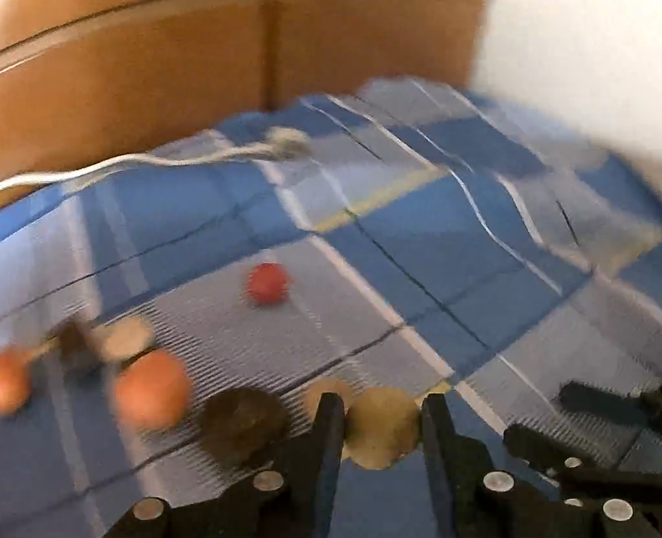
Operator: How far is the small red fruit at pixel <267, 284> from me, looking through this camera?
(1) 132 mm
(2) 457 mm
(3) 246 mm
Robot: (3) 246 mm
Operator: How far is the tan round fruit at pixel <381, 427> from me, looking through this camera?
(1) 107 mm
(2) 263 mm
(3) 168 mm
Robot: (1) 107 mm
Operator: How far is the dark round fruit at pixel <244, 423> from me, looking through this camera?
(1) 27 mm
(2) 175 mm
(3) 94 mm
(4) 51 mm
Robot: (2) 175 mm
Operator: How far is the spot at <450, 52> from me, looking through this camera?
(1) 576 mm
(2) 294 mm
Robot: (1) 576 mm
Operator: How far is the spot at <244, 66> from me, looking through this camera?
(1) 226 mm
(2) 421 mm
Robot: (2) 421 mm
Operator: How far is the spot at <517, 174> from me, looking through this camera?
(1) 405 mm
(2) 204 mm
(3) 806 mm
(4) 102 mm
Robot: (1) 405 mm
